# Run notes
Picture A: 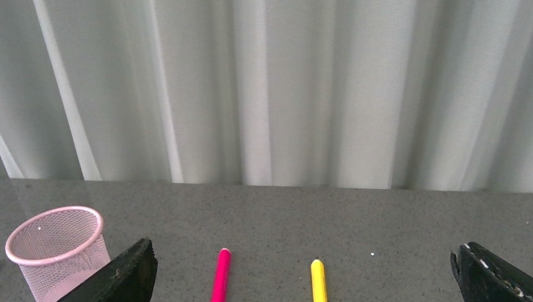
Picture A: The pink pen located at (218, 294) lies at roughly 42.0 cm from the camera.
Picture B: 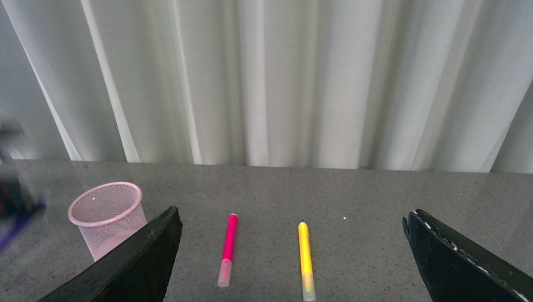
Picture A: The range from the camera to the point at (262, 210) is 59.5 cm.
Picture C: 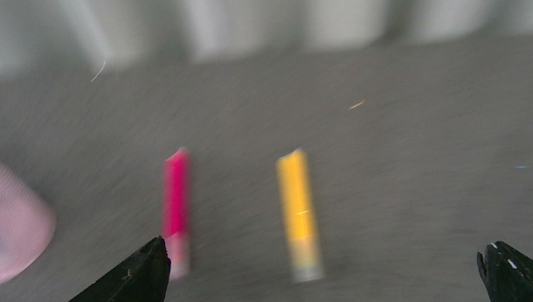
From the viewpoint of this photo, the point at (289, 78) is 45.7 cm away.
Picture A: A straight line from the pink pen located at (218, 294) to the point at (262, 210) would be 19.3 cm long.
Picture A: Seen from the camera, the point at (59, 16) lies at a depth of 52.6 cm.
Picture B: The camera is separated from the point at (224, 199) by 55.2 cm.
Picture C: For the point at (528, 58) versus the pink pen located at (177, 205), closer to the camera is the pink pen located at (177, 205).
